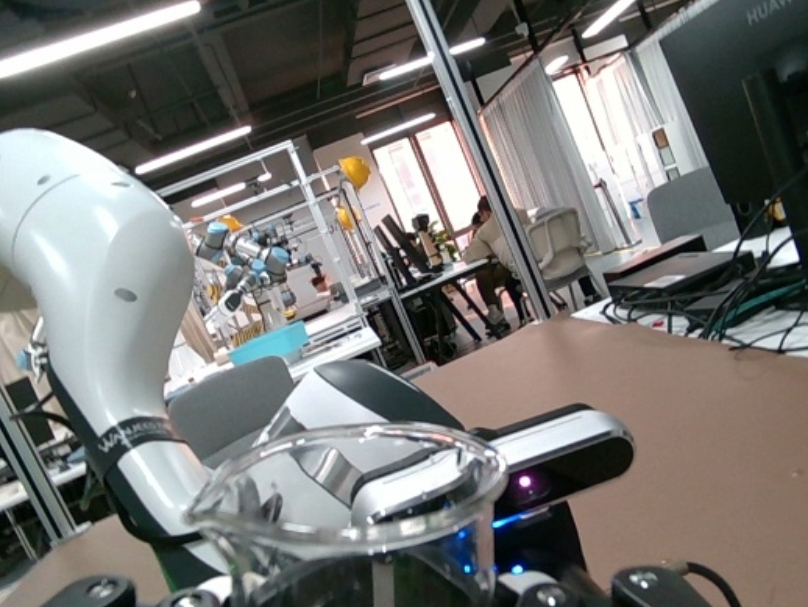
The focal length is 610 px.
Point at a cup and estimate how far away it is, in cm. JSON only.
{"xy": [353, 534], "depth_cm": 9.7}
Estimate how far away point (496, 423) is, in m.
0.875
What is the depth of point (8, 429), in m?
1.229
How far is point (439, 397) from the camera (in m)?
1.142
